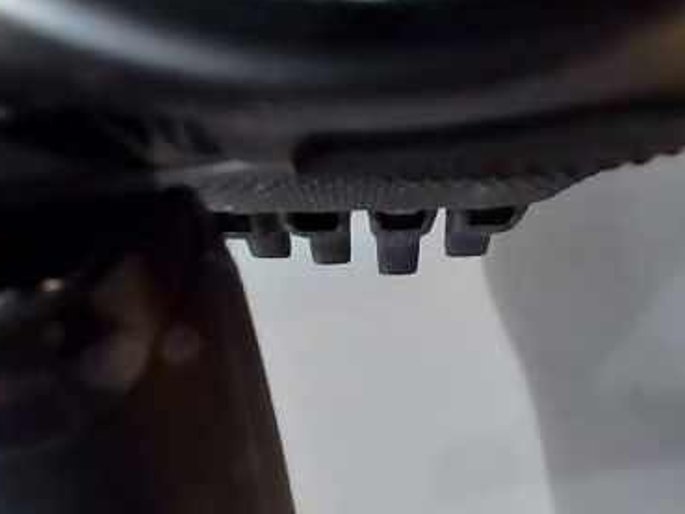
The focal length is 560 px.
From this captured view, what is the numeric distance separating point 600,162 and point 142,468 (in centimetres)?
6.3

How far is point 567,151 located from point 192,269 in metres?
0.05

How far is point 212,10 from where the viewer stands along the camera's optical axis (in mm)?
50

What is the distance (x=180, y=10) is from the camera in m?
0.05

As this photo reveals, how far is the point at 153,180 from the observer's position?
0.06 meters

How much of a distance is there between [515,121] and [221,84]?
1.21 inches

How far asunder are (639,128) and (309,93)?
3.7 centimetres

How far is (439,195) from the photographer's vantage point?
8.6cm

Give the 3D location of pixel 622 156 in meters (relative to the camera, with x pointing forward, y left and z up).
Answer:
(0.069, -0.033, 0.011)

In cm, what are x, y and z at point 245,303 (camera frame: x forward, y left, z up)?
(7.9, 1.4, -0.7)

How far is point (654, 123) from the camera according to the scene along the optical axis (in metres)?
0.07

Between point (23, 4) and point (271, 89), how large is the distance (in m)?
0.02

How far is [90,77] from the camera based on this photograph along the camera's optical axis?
0.172ft

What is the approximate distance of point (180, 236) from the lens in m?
0.06

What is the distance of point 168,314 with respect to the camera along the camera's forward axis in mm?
62

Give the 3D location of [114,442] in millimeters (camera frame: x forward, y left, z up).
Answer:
(54, 23, -19)

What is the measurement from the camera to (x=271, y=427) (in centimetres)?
7.9
